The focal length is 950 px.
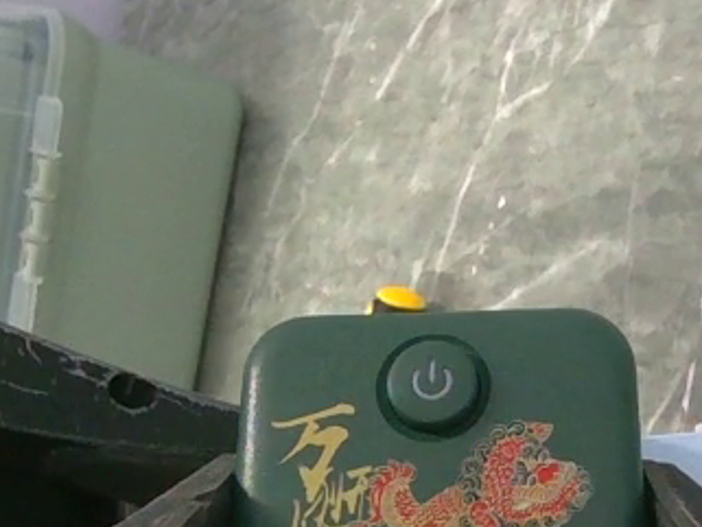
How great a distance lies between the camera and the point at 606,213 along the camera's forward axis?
0.33 metres

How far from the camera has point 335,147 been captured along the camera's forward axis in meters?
0.48

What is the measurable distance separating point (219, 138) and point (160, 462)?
366 mm

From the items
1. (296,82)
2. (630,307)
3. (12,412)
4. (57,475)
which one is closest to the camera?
(12,412)

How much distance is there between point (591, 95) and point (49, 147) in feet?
0.84

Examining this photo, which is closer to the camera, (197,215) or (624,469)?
(624,469)

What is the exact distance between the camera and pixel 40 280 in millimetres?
473

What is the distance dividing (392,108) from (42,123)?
0.531 ft

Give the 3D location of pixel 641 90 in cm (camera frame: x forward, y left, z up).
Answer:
(32.6, -10.2, 6.0)

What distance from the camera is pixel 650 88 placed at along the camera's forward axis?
323 millimetres

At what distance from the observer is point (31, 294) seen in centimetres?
47.1

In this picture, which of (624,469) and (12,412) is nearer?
(624,469)

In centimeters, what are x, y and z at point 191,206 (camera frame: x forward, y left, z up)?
(53.3, 8.3, 2.9)

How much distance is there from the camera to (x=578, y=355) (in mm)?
128

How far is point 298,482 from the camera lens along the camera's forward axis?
12.9cm

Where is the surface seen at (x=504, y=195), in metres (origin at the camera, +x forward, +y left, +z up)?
(0.376, -0.061, 0.027)

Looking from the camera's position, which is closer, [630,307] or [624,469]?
[624,469]

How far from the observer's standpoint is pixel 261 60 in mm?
543

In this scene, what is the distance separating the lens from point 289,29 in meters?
0.52

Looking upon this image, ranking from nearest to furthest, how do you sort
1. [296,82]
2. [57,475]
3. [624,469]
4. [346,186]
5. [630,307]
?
[624,469]
[57,475]
[630,307]
[346,186]
[296,82]

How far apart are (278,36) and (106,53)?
91mm

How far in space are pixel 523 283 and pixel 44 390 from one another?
22.0cm
